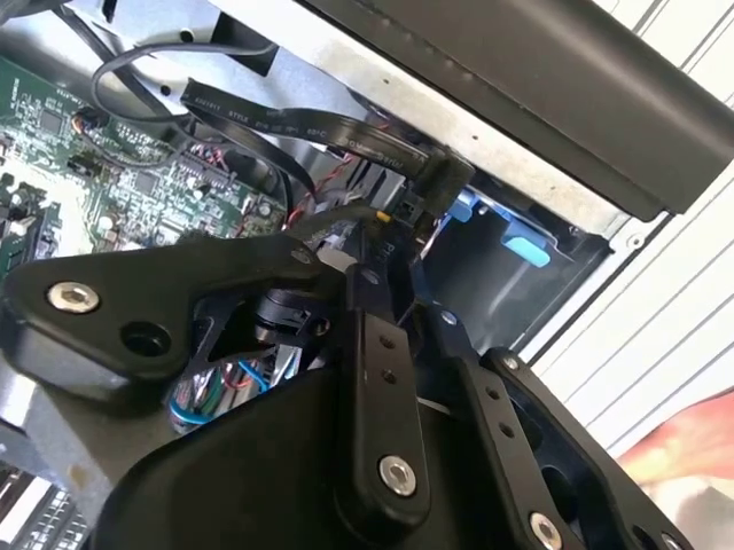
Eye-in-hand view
Looking at this photo, what's the depth of the surface at [724, 261] in cm?
Answer:
I'd say 32.5 cm.
The surface at [638, 249] and the surface at [679, 220]: how much farther off is the second one in cm?
Answer:
Around 17.2 cm, I think.
Judging from the image, how far is the surface at [629, 303] from the surface at [263, 320] in cm?
Answer:
32.6 cm or so.
Distance from camera to the surface at [208, 235]: does it exceed 10 cm? Reply YES or NO.
Answer:
YES.
Of the surface at [629, 303] and the surface at [263, 320], is the latter farther from the camera? Reply YES or NO.
Answer:
NO.
For this image, determine the depth of the surface at [173, 191]. (Unit: cm)
Answer:
I'd say 28.2 cm.
Calculate the distance from the surface at [724, 261] to the surface at [208, 235]. (Unit: cm)
Answer:
About 36.3 cm.
